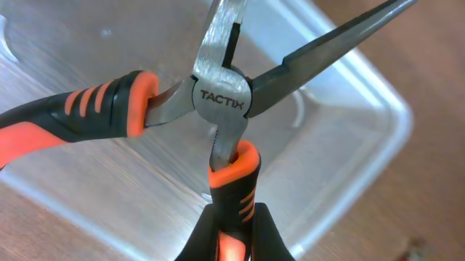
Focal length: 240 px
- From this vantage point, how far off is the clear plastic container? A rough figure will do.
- 25 centimeters
